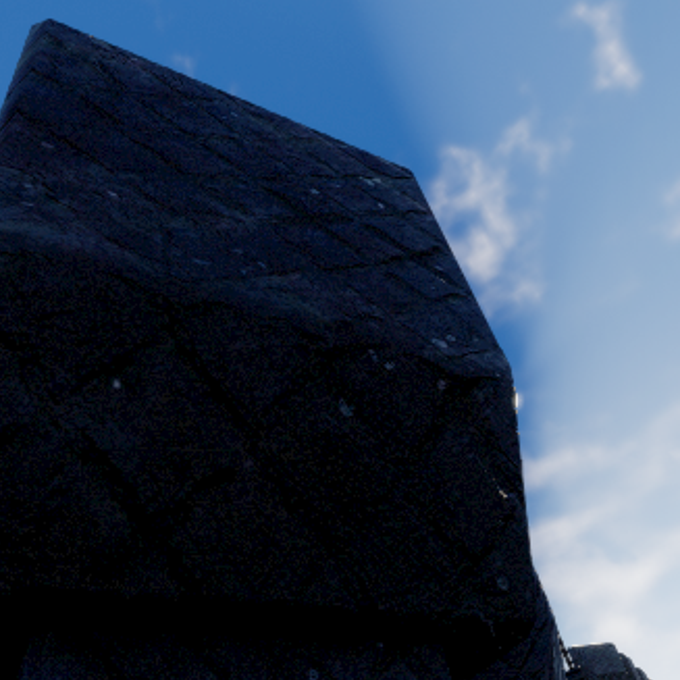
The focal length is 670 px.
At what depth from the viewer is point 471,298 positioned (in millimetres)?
2080

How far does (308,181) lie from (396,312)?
60 cm

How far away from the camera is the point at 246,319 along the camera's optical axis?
151 centimetres

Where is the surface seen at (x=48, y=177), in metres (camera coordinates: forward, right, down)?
(1.54, -0.63, -0.34)

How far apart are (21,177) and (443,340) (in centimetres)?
106

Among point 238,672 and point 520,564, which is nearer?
point 238,672

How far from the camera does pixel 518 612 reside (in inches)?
59.1

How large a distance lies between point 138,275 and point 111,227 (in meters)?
0.14

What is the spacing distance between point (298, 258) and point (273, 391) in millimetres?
449

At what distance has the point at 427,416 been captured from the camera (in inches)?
64.4

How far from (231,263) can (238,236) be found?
0.43ft

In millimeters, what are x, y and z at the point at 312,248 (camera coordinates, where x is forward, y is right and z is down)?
(1853, -69, -237)

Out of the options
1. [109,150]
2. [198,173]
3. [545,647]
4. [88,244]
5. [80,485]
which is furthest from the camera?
[545,647]

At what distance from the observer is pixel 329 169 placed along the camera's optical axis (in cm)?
232

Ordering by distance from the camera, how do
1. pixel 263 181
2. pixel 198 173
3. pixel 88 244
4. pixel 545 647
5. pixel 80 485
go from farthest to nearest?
pixel 545 647, pixel 263 181, pixel 198 173, pixel 88 244, pixel 80 485

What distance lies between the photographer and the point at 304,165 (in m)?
2.24

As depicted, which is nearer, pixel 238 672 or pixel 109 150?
pixel 238 672

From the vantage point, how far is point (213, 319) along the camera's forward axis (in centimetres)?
147

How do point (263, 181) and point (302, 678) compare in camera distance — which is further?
point (263, 181)

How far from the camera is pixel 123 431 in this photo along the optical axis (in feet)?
4.15

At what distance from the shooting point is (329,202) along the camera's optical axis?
2.12 metres

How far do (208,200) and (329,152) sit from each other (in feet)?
2.49

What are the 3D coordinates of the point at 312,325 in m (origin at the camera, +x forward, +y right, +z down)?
(1.60, -0.06, -0.03)
